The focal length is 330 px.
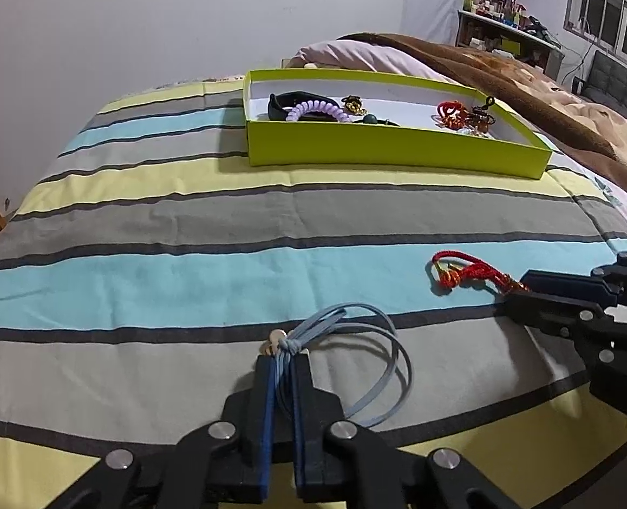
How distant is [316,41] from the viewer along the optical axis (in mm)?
1300

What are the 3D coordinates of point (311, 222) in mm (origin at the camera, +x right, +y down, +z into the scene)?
(-1, -18, 187)

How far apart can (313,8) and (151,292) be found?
1.512 meters

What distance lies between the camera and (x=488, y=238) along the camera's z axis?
0.633ft

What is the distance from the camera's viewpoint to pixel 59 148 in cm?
87.1

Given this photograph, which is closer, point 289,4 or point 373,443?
point 373,443

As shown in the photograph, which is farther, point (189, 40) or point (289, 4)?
point (289, 4)

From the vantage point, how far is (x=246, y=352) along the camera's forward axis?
0.128m

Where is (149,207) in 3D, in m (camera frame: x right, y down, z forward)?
(-0.101, -0.031, 0.187)

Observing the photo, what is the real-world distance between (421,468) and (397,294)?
96mm

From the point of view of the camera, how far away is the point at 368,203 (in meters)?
0.205

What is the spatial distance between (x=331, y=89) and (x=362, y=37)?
1.492 ft

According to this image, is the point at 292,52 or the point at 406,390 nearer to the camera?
the point at 406,390

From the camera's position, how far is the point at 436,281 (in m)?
0.164

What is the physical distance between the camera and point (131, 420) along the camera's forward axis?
0.101 meters

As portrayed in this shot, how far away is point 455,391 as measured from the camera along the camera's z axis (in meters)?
0.123

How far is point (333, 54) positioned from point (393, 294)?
63.1 centimetres
